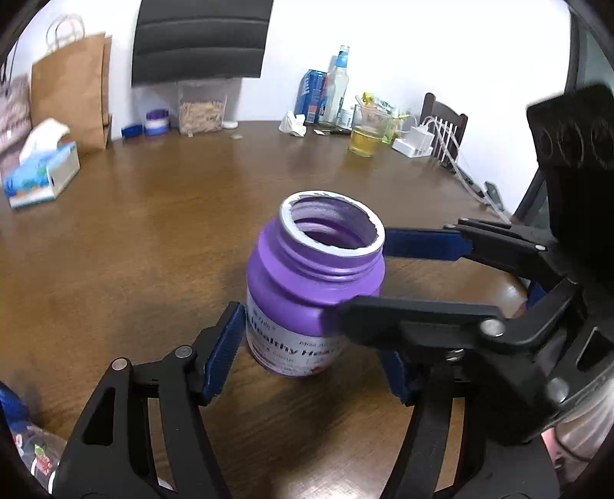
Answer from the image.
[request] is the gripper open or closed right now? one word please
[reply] open
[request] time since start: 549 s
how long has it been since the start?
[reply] it's been 549 s since the start.
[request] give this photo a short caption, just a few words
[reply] robot gripper around a purple bottle
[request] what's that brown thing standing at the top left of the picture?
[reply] it's a brown paper bag with handles.
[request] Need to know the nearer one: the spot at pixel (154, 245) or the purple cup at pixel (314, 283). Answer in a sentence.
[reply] In this photo, of the spot at pixel (154, 245) and the purple cup at pixel (314, 283), the one closer to the camera is the purple cup.
